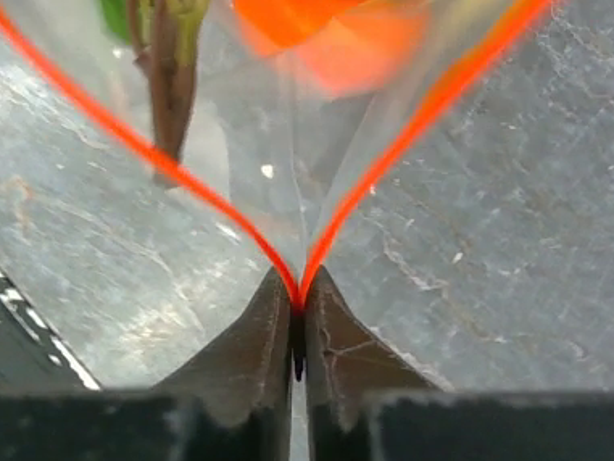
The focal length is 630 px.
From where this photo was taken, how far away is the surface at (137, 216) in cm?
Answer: approx. 33.6cm
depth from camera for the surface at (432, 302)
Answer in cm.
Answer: approx. 34.5cm
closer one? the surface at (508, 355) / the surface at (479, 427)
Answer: the surface at (479, 427)
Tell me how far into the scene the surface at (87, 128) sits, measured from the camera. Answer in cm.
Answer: approx. 32.5cm
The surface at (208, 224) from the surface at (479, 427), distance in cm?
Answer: approx. 30.9cm
